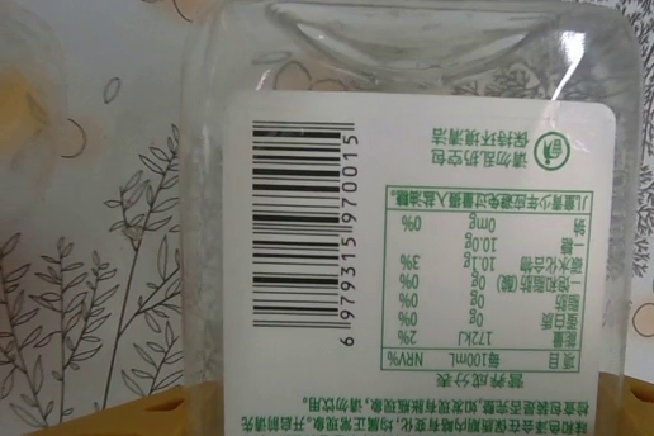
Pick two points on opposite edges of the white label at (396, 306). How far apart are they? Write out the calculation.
Physical size ≈ 5.2 cm
Endpoints: (224, 306), (602, 306)
Apparent size = 602 - 224 = 378 px
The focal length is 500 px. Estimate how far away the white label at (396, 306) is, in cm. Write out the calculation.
Distance = focal length × physical size / apparent size = 500 × 5.2 / 378 = 6.9 cm
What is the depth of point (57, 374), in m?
0.115
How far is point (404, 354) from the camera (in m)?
0.069
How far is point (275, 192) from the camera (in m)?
0.066
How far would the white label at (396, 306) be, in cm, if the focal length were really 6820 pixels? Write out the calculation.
Distance = focal length × physical size / apparent size = 6820 × 5.2 / 378 = 93.8 cm
